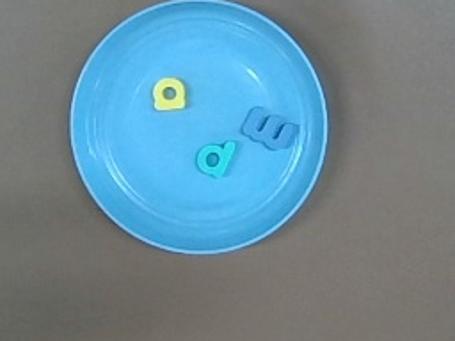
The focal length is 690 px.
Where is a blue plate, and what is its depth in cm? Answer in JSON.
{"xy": [192, 180], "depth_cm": 55.4}
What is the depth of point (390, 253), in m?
0.557
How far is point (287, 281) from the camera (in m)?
0.563
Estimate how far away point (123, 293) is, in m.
0.569
